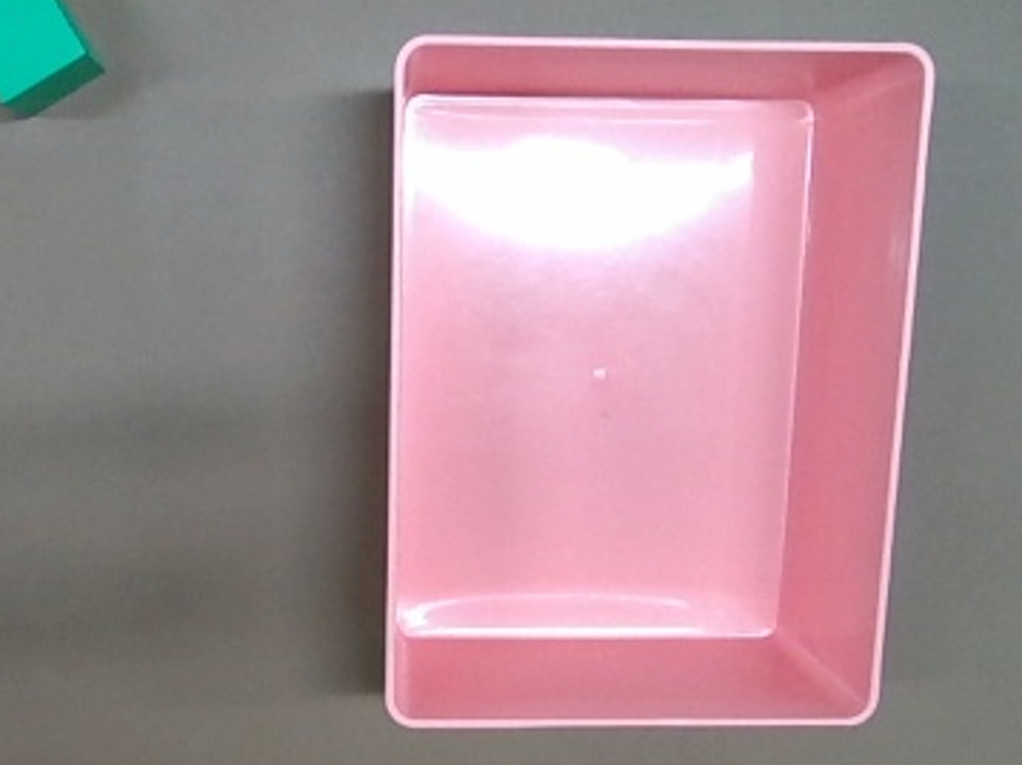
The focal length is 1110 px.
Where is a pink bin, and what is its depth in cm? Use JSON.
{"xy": [658, 238], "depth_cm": 59.7}
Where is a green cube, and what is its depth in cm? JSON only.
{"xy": [21, 38], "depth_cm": 52.6}
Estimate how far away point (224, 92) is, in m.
0.579
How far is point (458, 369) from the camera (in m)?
0.608
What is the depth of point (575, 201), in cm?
59.3
